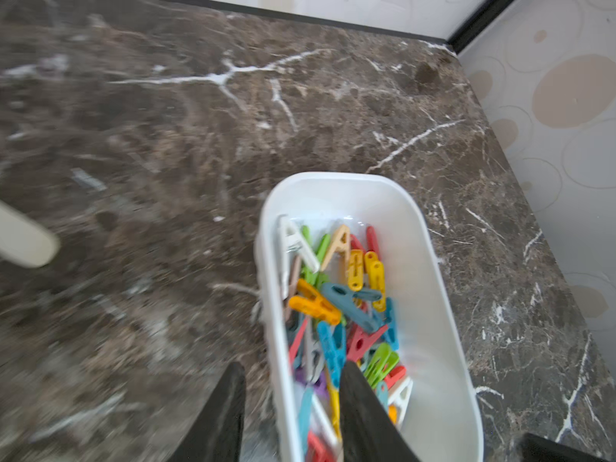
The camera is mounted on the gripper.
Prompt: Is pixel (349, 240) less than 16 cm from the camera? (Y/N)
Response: N

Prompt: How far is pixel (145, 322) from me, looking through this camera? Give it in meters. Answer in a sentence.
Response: Pixel (145, 322) appears at a camera distance of 0.189 m.

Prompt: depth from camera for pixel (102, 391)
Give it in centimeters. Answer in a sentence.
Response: The camera is separated from pixel (102, 391) by 16.7 cm.

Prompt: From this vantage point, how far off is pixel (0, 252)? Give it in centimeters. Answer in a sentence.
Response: The camera sees pixel (0, 252) at a depth of 16.1 cm.

